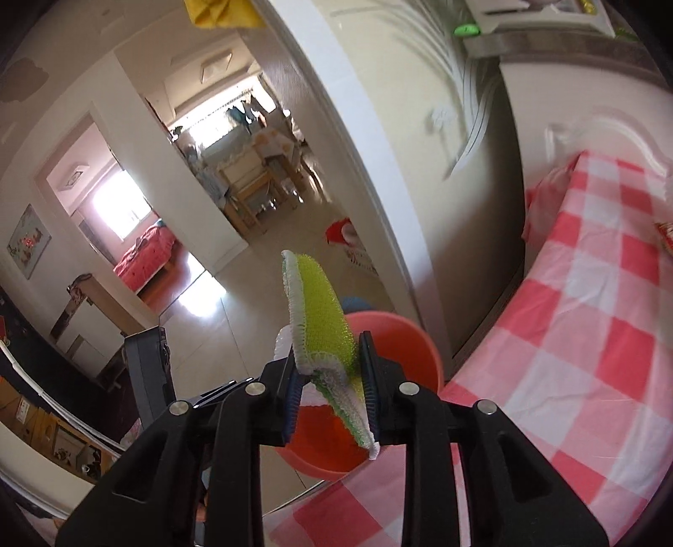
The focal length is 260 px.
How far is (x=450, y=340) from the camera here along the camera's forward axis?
2.041ft

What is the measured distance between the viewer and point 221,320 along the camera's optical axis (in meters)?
1.537

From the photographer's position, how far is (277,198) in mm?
2381

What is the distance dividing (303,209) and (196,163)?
106.7cm

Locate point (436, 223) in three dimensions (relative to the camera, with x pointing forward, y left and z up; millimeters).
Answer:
(432, -187, 91)

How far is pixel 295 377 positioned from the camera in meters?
0.091

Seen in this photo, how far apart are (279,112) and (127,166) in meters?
1.538

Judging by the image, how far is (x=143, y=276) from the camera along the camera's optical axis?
2.904 meters

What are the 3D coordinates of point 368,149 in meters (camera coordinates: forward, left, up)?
(0.272, -0.041, 0.145)

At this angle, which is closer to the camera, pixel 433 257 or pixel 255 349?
pixel 433 257

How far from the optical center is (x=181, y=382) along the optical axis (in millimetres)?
1281

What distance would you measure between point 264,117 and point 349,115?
2.635 m

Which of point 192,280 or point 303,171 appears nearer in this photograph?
point 192,280

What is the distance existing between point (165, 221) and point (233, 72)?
13.535 feet

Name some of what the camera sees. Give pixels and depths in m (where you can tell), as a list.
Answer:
- red-and-white checked cloth [588, 328]
- green-striped scouring sponge [321, 320]: 0.114 m

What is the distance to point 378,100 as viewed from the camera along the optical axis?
11.42 inches

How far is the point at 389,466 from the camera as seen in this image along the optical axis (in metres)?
0.140

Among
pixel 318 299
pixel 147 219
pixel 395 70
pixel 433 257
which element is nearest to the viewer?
pixel 318 299
